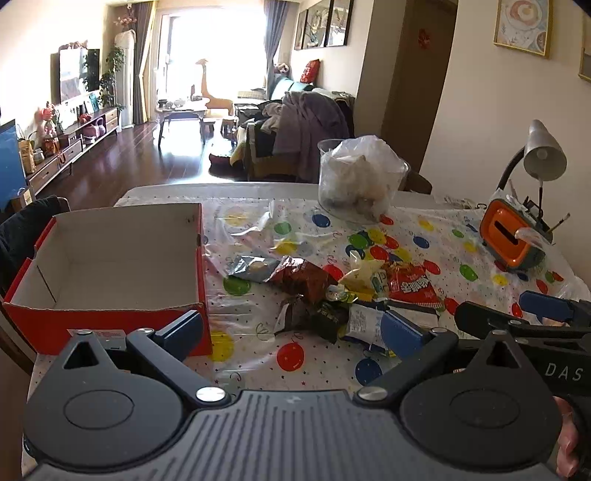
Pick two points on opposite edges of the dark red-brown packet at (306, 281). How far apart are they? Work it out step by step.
Actual span ≈ 8.4 cm
Opposite edges: (277, 266), (325, 292)
Apparent span = √((325 − 277)² + (292 − 266)²) = 55 px
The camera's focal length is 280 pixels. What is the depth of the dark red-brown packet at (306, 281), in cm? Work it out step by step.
Distance from the camera = focal length × actual span / apparent span = 280 × 8.4 / 55 = 42.8 cm
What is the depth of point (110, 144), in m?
3.13
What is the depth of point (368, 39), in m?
1.71
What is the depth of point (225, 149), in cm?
277.3
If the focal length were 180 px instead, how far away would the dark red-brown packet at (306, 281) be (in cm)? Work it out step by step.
Distance from the camera = focal length × actual span / apparent span = 180 × 8.4 / 55 = 27.5 cm
